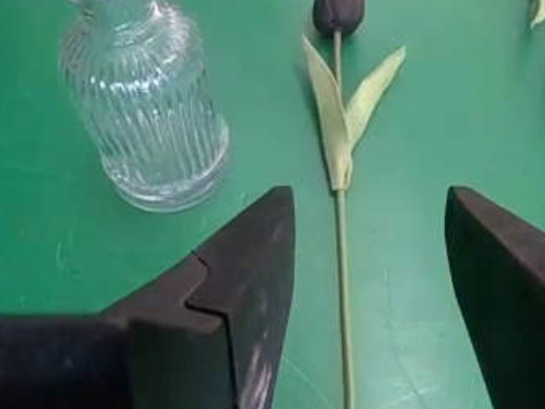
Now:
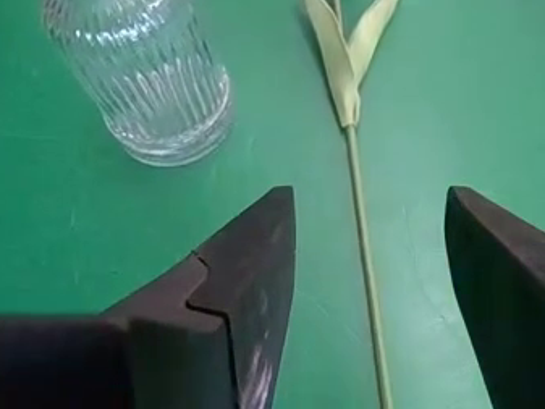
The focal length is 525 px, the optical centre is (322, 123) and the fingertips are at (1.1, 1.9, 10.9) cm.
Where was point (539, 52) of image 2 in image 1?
[525, 133]
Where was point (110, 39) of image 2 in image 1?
[123, 89]
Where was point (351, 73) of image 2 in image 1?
[346, 138]
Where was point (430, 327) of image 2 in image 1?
[402, 402]
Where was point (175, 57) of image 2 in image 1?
[180, 110]
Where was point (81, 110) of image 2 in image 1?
[79, 147]
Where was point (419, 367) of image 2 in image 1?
out of view
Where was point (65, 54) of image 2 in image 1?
[75, 95]
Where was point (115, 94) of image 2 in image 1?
[118, 139]
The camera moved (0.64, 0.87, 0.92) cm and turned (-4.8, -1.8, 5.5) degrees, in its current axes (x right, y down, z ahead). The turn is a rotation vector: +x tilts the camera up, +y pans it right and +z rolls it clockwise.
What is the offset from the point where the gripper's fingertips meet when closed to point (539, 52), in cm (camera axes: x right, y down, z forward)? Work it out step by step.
In image 1: (525, 133)
Lens distortion: small, but the point shifts too little to triangulate reliably
Depth: about 29.3 cm
Right of the camera = (x - centre x) * depth / focal length = (539 - 322) * 29.3 / 525 = 12.1 cm
Down from the camera = (y - centre y) * depth / focal length = (52 - 123) * 29.3 / 525 = -4.0 cm
From the fingertips = (right, down, depth) - fingertips = (12.1, -4.0, 29.3) - (1.1, 1.9, 10.9) = (11.0, -5.9, 18.4) cm
Between the fingers? no
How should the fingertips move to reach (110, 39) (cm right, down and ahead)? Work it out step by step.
In image 1: (123, 89)
Lens distortion: small
Without the rotation = (123, 89) rotated by (4.8, 1.8, -5.5) degrees = (136, 64)
Parallax in x = 136 - 110 = 26 px
Pixels from centre = 136 - 322 = -186 px
Depth = (focal length * move right - pixels from centre * move ahead) / parallax = (525 * 0.64 - (-186) * 0.92) / 26 = (336 - (-171.12)) / 26 = 507.12 / 26 = 19.5 cm
Right of the camera = (x - centre x) * depth / focal length = (110 - 322) * 19.5 / 525 = -7.9 cm
Down from the camera = (y - centre y) * depth / focal length = (39 - 123) * 19.5 / 525 = -3.1 cm
From the fingertips = (right, down, depth) - fingertips = (-7.9, -3.1, 19.5) - (1.1, 1.9, 10.9) = (-9.0, -5.0, 8.6) cm
Between the fingers? no
